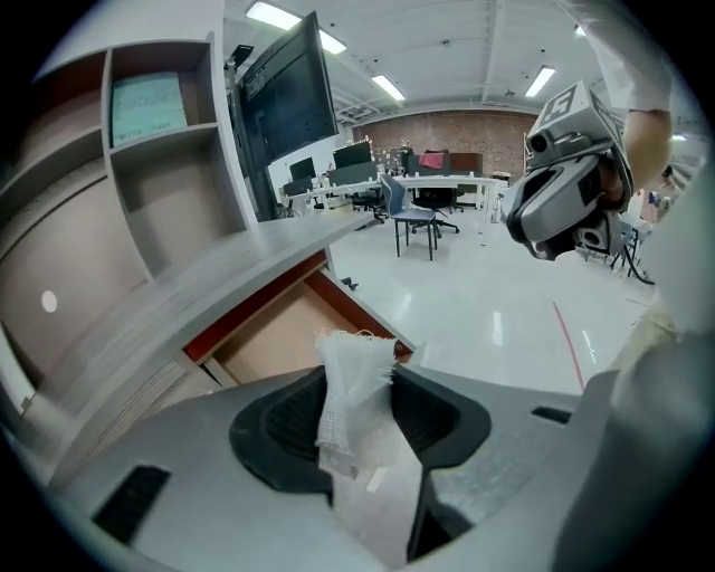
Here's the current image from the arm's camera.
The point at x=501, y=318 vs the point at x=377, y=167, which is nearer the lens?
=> Should be the point at x=501, y=318.
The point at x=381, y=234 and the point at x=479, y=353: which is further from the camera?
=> The point at x=381, y=234 is further.
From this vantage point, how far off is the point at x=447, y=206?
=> It's 1.79 m away.
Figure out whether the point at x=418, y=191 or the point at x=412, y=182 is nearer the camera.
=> Should be the point at x=412, y=182.
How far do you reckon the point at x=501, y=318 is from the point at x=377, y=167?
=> roughly 2.00 m
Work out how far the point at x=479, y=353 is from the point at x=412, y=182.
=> Roughly 1.75 m.
